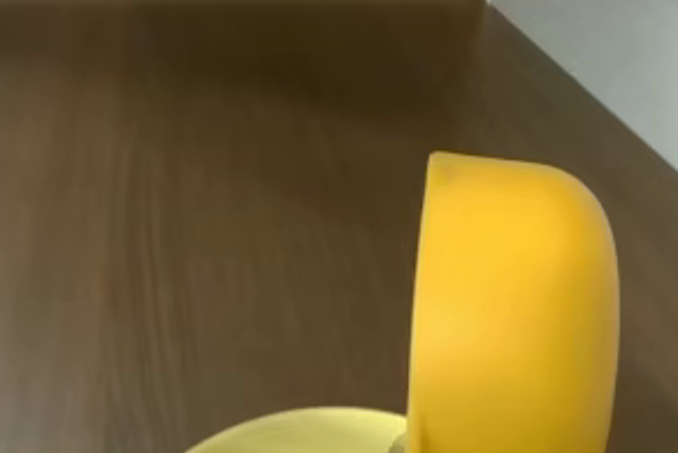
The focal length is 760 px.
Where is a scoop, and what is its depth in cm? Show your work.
Location: (514, 342)
Edge pixels: (409, 374), (611, 403)
Apparent size = sqrt((611 - 409)^2 + (403 - 374)^2) = 204 px
Physical size ≈ 2.9 cm
Depth = focal length * physical size / apparent size = 760 * 2.9 / 204 = 10.8 cm
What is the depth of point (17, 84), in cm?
62.5
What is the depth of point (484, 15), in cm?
87.7
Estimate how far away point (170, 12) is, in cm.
79.1
